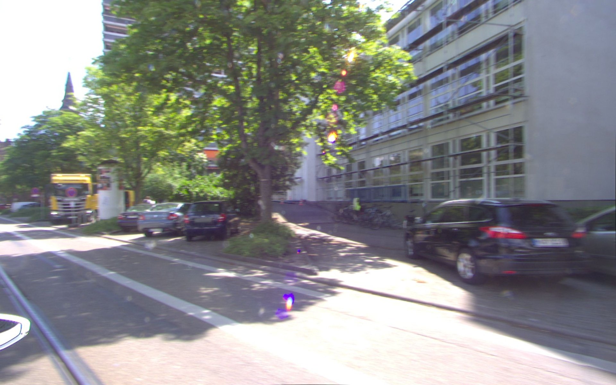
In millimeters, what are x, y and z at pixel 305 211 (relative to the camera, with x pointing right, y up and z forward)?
(-198, -954, 22913)

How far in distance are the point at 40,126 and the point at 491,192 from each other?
39558 millimetres

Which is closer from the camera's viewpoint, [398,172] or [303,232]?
[303,232]

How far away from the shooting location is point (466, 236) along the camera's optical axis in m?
5.75

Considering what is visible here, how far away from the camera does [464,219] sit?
612 centimetres

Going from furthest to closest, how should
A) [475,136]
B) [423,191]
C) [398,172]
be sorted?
[398,172], [423,191], [475,136]

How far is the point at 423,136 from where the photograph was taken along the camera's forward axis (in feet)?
55.8

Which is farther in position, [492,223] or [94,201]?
[94,201]

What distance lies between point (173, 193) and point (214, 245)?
53.7ft

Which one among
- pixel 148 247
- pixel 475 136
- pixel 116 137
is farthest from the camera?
pixel 116 137

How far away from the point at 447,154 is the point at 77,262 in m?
14.2

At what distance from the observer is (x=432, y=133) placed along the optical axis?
53.9ft

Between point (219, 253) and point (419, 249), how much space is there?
5221 mm

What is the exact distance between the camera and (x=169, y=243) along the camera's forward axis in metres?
11.5

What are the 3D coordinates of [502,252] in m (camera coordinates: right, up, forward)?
(3.05, -0.82, 4.94)

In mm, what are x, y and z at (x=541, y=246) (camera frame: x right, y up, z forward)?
(3634, -720, 4909)

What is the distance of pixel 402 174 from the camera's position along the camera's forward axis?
18778 mm

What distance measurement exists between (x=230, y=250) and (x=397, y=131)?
45.2ft

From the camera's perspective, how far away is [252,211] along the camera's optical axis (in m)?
20.9

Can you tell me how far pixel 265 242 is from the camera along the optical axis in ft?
28.4

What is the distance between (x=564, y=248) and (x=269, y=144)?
9.48 metres

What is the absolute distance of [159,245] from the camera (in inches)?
429

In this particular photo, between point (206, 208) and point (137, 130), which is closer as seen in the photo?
point (206, 208)
